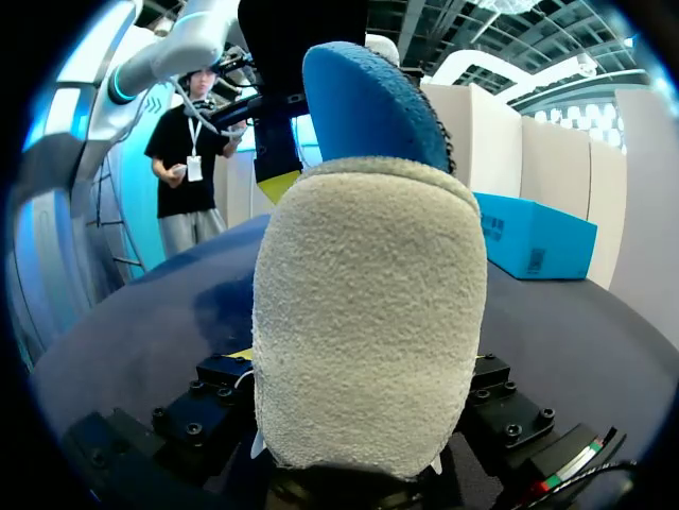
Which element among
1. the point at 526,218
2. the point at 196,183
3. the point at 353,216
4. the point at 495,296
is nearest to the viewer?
the point at 353,216

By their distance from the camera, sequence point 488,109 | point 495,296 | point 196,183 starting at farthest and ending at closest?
point 488,109 → point 196,183 → point 495,296

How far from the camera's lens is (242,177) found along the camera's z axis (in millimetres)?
1713

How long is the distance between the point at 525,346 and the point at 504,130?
2.060 m

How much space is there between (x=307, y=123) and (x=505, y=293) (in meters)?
1.690

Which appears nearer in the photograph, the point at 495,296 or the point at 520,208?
the point at 495,296

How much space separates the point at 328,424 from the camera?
48mm

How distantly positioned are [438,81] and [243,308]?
6.839m

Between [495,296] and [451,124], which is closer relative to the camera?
[495,296]

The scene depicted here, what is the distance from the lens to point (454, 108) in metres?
1.318

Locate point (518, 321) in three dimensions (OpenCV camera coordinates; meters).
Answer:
(0.191, 0.070, 0.203)

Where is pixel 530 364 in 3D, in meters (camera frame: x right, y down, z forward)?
(0.156, 0.091, 0.135)

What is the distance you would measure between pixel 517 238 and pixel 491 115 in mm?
1718

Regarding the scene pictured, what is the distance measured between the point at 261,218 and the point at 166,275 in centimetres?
49.2

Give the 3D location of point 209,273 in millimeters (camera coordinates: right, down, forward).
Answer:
(-213, 18, 279)

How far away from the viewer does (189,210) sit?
875 millimetres

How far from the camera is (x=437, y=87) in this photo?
4.355 feet

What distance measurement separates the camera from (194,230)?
3.094ft

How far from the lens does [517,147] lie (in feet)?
4.817

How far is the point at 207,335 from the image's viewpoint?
0.159m

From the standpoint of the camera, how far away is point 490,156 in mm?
1403

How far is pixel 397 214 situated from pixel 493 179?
6.353ft

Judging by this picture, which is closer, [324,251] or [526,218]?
[324,251]
